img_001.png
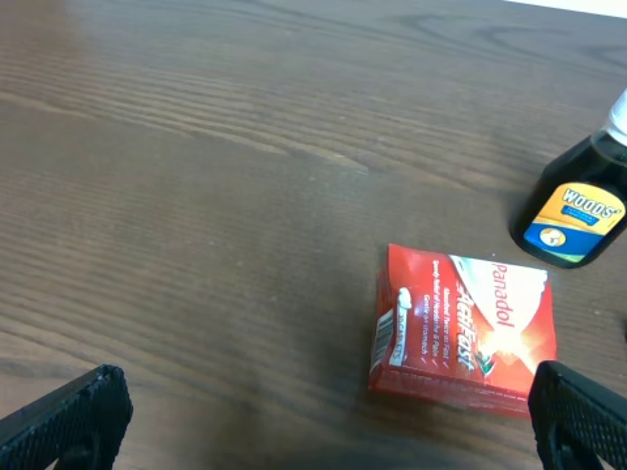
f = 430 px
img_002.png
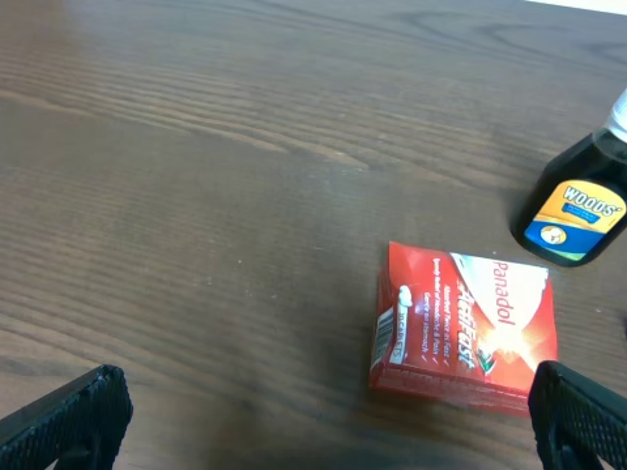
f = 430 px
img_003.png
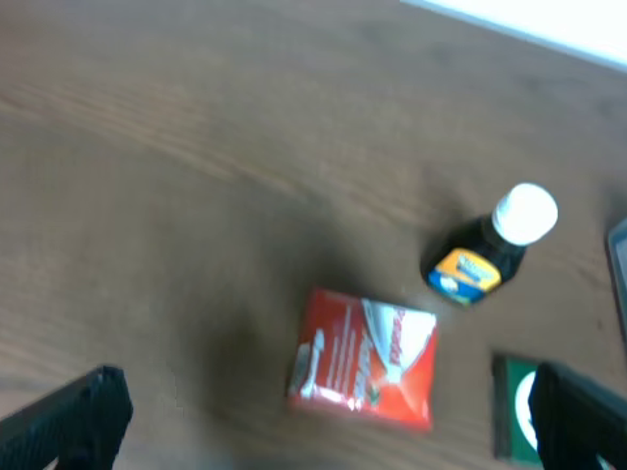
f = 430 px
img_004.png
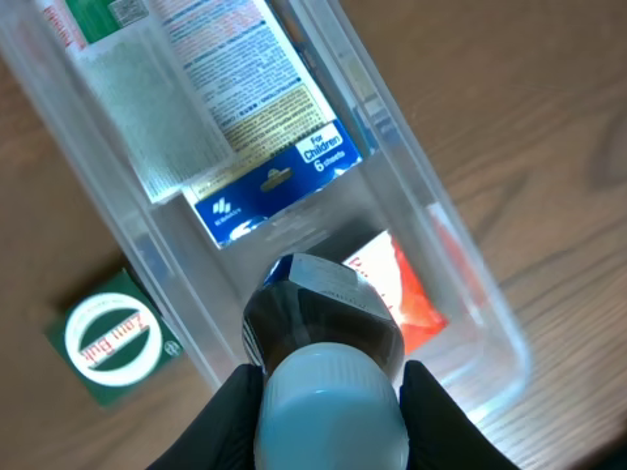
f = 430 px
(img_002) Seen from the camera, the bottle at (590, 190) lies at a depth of 215mm.
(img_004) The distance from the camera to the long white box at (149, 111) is 218mm.
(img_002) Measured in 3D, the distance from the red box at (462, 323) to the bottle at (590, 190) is 100mm.
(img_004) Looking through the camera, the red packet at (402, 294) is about 252mm away.
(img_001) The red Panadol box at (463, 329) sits 196mm from the camera.
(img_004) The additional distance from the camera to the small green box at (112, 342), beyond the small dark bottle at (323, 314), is 152mm.
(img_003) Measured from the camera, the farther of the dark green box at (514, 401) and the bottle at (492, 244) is the bottle.
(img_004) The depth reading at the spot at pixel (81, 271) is 279mm.
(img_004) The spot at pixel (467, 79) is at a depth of 289mm.
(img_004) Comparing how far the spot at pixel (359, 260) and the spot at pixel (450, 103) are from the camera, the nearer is the spot at pixel (359, 260).
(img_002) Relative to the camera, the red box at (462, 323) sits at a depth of 196mm.
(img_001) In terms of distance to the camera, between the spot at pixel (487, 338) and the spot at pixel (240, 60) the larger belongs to the spot at pixel (240, 60).
